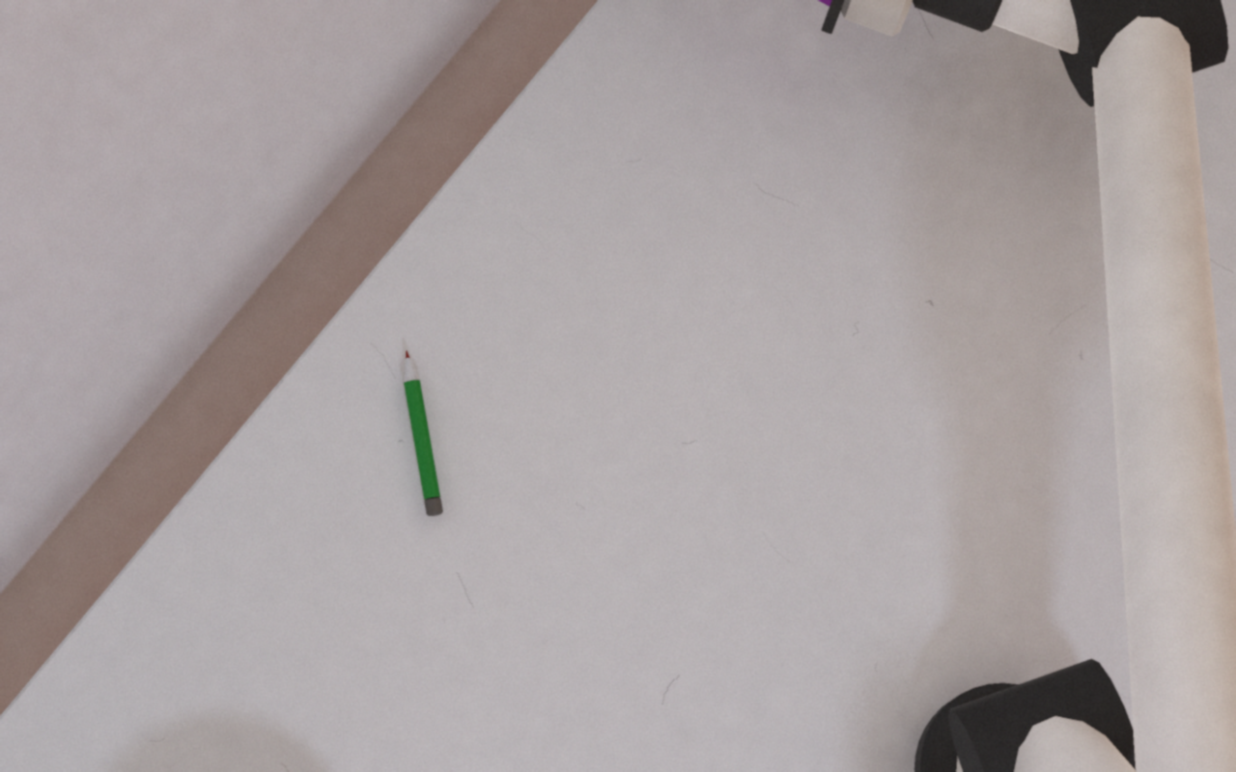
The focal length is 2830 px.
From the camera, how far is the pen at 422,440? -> about 1.47 meters
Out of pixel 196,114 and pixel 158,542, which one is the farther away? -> pixel 158,542
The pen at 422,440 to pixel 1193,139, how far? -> about 0.42 meters
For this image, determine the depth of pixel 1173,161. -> about 1.34 meters
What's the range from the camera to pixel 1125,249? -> about 1.31 meters
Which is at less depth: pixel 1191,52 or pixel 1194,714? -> pixel 1194,714
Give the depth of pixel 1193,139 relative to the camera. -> about 1.36 meters
